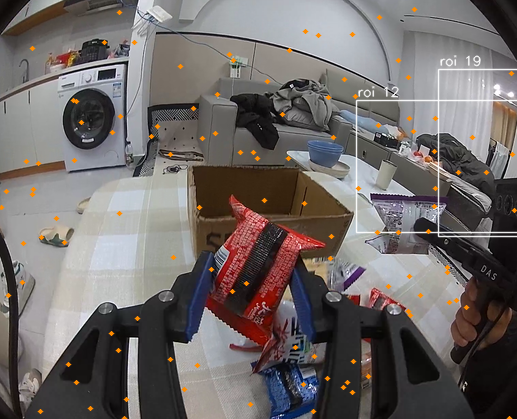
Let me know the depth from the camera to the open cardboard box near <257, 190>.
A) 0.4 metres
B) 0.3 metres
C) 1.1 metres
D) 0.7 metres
A
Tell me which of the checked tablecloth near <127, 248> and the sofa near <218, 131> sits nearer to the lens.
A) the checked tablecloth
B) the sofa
A
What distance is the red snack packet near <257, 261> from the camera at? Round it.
0.1 metres
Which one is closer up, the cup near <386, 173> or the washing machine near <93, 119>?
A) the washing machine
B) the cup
B
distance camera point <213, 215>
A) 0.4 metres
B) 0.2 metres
A
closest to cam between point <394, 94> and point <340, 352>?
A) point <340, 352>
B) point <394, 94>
A
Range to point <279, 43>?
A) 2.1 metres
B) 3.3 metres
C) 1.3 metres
A
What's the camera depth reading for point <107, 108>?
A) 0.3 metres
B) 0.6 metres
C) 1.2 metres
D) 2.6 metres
C
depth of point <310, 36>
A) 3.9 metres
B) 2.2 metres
B
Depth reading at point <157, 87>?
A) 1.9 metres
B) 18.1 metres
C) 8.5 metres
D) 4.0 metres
A
